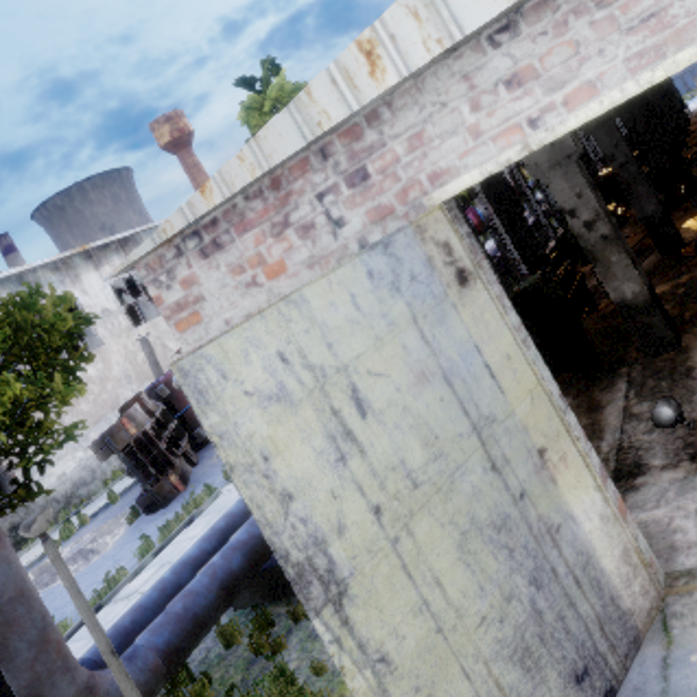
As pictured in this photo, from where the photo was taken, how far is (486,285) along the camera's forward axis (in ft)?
19.5

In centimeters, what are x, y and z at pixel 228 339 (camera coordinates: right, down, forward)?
(-76, -9, 448)

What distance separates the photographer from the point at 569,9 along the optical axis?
4.84 metres

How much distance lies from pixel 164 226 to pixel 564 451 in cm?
431

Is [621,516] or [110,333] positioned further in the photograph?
[110,333]

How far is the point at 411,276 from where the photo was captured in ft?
17.9

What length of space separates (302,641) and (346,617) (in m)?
5.38

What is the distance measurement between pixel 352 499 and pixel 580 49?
362 centimetres

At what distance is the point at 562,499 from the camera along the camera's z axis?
5.91 metres

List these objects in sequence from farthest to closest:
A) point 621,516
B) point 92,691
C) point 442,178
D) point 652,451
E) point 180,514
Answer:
point 180,514 → point 652,451 → point 92,691 → point 621,516 → point 442,178

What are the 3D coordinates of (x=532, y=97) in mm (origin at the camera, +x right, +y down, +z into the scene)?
(1445, -1984, 5217)

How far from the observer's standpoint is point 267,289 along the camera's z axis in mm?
7039

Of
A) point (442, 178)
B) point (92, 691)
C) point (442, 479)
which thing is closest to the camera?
point (442, 479)

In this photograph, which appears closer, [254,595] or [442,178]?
[442,178]

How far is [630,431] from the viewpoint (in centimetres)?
940

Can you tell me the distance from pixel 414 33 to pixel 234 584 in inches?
289

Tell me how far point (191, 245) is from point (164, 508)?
15.3 meters

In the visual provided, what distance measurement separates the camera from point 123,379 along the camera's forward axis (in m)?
33.4

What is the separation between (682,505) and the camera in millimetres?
7392

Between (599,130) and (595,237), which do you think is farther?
(599,130)

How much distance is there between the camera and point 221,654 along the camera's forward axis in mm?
10526

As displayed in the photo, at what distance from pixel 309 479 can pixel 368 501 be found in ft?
1.55

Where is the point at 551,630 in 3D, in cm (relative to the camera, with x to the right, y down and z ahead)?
(149, 199, 554)
